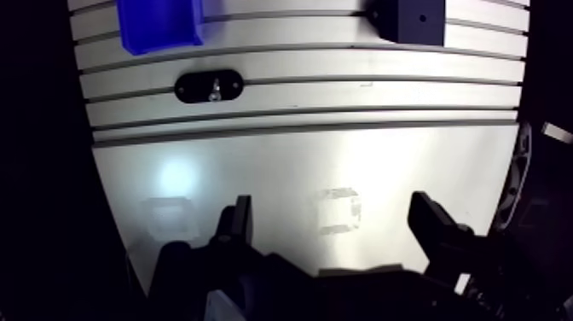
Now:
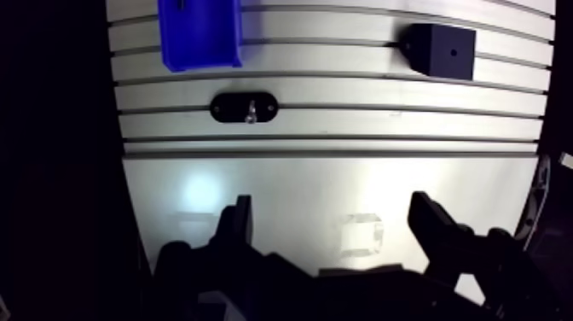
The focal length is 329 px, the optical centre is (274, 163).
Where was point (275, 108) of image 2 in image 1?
[241, 85]
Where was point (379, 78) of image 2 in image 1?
[346, 49]
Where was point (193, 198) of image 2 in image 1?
[166, 183]
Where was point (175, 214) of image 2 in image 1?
[148, 201]
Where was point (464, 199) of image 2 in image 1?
[443, 169]
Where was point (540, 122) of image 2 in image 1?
[519, 88]
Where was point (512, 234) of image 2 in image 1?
[496, 204]
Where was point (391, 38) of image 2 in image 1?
[358, 7]
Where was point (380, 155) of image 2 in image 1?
[353, 128]
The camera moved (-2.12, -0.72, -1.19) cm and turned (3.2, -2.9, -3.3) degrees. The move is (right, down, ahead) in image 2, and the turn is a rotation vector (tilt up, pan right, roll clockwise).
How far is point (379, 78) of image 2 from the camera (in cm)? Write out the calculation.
Match in image 1: (346, 49)
Lens distortion: too large to triangulate
Depth by eye ≈ 47.5 cm
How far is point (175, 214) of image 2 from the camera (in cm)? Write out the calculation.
Match in image 1: (148, 201)
Lens distortion: too large to triangulate
Depth by eye ≈ 56.5 cm
